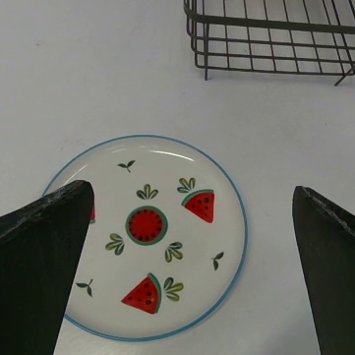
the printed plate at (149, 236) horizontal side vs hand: Left
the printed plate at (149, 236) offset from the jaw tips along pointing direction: 92 mm
